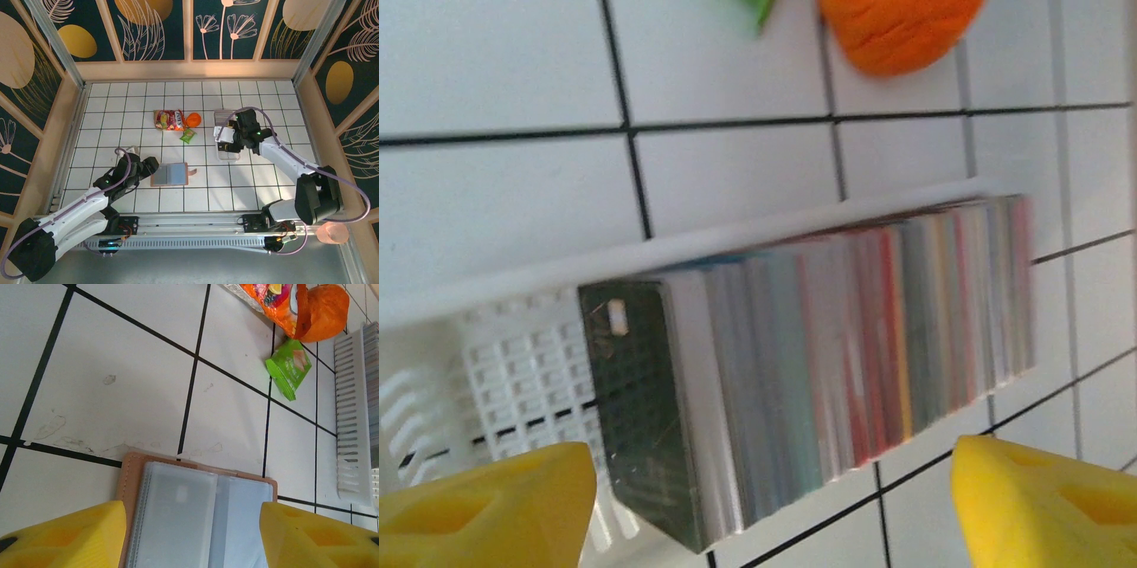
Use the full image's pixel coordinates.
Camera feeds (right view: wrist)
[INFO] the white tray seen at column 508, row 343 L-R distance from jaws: left: 0.088 metres
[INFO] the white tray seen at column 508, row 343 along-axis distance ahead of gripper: 0.066 metres
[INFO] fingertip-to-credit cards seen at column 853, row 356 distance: 0.079 metres
